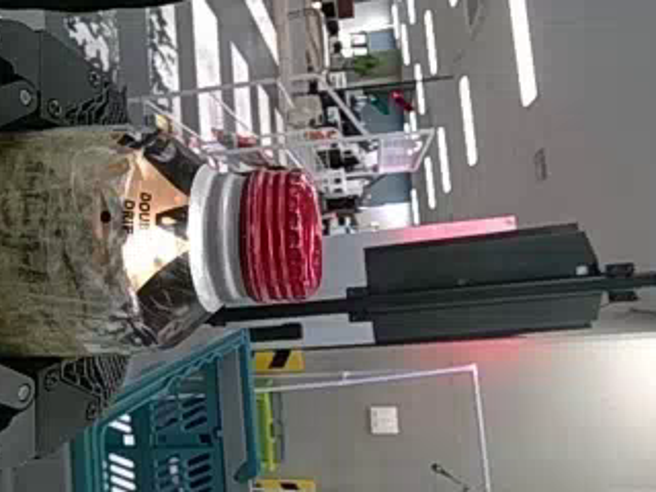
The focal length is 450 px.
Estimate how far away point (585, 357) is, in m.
2.008
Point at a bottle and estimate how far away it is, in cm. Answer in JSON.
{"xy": [99, 240], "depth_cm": 12.3}
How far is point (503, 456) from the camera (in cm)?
204.8
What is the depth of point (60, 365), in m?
0.144
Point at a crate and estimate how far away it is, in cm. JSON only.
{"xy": [150, 449], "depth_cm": 53.7}
